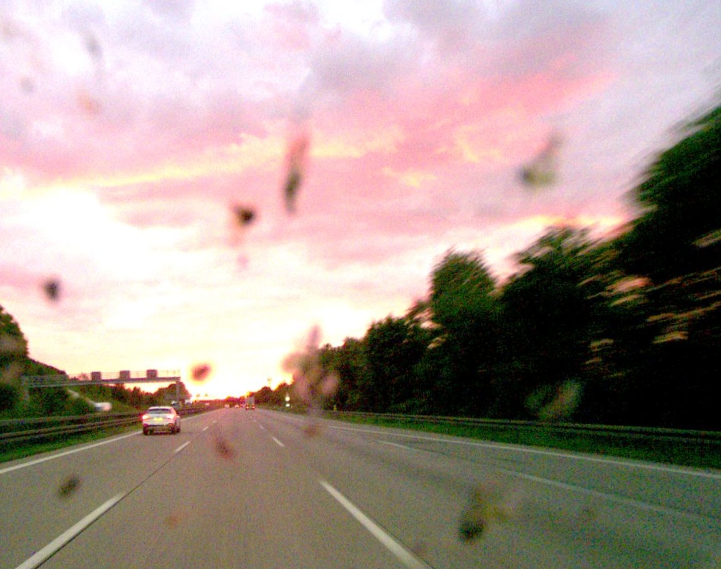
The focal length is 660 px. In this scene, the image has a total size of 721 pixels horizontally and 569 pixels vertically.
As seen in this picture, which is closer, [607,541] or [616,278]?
[607,541]

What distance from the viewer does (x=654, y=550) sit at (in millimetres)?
6957

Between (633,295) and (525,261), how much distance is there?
263 inches

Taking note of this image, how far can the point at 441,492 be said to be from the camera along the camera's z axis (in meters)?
11.0

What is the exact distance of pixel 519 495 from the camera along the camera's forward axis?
35.6ft

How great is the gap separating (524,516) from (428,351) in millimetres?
50362

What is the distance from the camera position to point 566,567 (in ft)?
20.2

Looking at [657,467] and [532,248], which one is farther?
[532,248]

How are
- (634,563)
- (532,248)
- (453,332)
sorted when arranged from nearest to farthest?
1. (634,563)
2. (532,248)
3. (453,332)

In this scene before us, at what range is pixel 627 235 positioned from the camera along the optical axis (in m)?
20.9

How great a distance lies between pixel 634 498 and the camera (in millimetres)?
10618

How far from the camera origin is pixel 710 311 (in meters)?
22.1

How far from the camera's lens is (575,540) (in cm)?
735

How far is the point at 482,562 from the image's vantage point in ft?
20.5

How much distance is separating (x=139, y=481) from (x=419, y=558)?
7.97 m

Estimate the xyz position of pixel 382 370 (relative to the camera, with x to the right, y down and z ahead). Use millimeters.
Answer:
(1758, 8303, 64897)

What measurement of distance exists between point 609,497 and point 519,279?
22316mm

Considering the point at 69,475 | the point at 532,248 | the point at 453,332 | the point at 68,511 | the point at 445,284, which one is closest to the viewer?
the point at 68,511

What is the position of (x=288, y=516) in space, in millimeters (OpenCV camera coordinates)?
(-958, 3066, 8552)

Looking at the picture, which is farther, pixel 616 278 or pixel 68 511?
pixel 616 278

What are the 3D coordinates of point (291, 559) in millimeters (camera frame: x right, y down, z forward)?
(-673, 2651, 6196)

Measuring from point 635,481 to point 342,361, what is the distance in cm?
6642

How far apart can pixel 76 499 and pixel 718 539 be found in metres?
8.77
